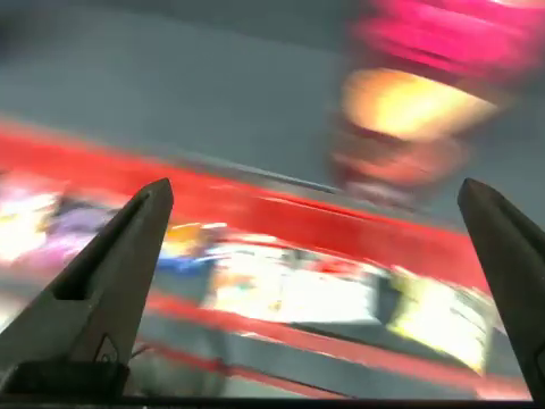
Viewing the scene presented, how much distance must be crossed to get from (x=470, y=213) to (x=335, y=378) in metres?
0.937

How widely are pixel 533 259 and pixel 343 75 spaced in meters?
0.247

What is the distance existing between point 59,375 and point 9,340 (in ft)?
0.043

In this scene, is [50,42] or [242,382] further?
[242,382]

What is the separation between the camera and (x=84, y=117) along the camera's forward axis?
0.269 m

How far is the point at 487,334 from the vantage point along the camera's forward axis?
1.985 ft

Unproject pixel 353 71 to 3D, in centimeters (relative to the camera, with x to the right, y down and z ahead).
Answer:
(6.7, -10.9, 30.4)

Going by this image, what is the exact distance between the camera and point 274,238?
255 millimetres

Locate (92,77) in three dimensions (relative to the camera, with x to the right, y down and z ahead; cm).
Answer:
(-13.9, -9.8, 29.1)

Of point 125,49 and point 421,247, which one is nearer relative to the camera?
point 421,247

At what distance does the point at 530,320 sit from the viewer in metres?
0.084

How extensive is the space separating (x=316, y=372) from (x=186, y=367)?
13.25 inches

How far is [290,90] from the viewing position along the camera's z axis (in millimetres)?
290

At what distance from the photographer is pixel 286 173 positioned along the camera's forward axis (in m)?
0.247

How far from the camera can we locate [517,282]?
0.090 m

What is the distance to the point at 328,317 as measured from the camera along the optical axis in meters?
0.604

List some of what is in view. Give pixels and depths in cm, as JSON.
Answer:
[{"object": "maroon can", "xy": [434, 91], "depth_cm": 15.3}]

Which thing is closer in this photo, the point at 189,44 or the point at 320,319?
the point at 189,44
